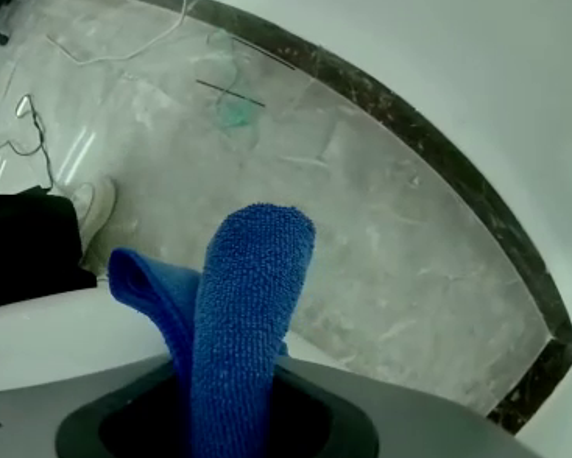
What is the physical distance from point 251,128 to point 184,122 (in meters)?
0.14

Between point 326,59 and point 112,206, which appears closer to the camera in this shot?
point 326,59

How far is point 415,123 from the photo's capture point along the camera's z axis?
352 mm

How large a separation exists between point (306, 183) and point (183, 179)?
238mm

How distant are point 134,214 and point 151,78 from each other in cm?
32.2

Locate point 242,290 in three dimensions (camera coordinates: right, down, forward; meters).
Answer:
(-0.014, 0.021, 0.077)

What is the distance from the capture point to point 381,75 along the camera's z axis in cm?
31.9

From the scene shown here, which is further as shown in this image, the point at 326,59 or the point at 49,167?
the point at 49,167

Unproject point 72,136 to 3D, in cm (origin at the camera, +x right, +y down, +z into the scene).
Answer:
(-55.1, -26.5, 44.2)

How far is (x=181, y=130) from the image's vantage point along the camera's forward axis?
1.413 feet

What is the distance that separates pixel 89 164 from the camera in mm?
441

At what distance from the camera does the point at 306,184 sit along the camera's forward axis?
422mm

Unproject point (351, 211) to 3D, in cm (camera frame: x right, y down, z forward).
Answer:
(11.4, -3.1, 41.9)

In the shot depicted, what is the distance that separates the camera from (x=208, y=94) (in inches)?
16.85

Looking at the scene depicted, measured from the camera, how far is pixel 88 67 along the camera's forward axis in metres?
0.44

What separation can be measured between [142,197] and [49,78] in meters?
0.62

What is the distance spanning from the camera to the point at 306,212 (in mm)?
422

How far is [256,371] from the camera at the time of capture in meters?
0.07

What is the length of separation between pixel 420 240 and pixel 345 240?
5.37 inches

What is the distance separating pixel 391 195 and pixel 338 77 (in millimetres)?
219
